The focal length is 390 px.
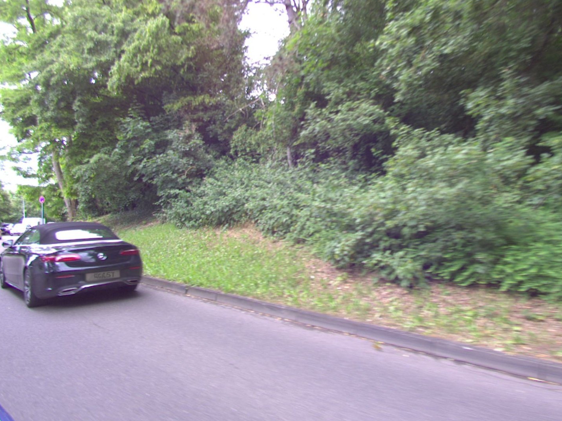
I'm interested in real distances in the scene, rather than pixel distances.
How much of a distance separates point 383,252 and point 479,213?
4.99 feet

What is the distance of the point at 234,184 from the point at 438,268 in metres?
8.95

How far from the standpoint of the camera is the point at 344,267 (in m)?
6.77

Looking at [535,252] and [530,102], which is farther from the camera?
[530,102]

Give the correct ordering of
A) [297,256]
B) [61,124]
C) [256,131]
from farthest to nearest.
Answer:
[61,124], [256,131], [297,256]

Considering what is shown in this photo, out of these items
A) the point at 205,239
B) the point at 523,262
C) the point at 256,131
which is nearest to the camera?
the point at 523,262

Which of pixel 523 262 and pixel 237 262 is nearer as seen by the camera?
pixel 523 262

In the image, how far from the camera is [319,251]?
7.78 m

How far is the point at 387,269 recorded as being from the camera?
20.3 feet

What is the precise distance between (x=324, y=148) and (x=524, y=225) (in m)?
6.71

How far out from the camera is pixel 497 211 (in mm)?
5929

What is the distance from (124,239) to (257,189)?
4.94 metres

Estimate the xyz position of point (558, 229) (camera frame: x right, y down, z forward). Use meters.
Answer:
(3.67, 0.25, 5.02)

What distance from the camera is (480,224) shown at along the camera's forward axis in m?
5.45

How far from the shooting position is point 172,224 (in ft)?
46.5

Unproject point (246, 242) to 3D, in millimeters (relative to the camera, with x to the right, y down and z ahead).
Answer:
(-846, 763, 9791)

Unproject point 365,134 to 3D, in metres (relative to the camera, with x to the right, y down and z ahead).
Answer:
(2.22, -1.95, 10.28)

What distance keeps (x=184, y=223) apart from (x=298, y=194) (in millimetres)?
6539

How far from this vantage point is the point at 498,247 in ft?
17.4

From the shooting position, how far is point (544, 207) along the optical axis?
5.83m

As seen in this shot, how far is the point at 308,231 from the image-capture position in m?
8.50

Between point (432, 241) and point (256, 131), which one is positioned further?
point (256, 131)

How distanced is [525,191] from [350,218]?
2.83 m
